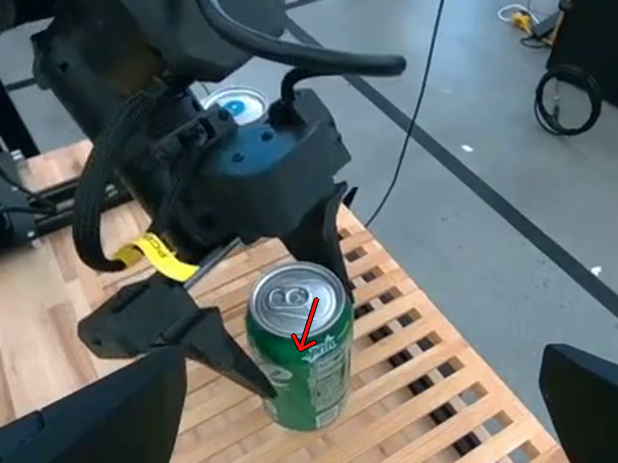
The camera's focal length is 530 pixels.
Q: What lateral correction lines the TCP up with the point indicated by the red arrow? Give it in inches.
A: 0.9 to the left
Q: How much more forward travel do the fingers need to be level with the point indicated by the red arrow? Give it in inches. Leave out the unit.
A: 6.5
